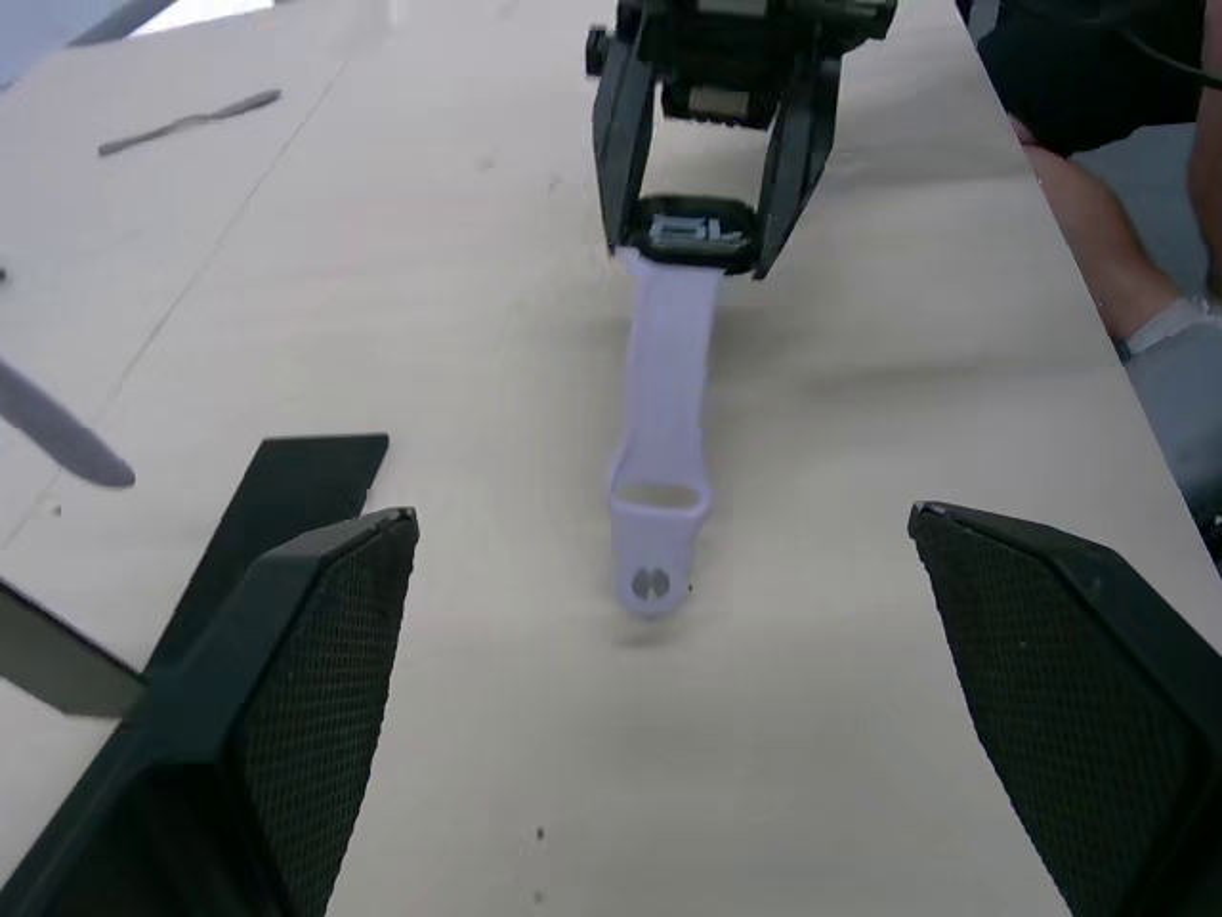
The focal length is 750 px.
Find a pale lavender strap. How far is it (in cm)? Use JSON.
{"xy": [669, 463], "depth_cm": 19.9}
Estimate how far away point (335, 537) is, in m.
0.09
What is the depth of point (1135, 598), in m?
0.07
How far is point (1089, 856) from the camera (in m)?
0.07
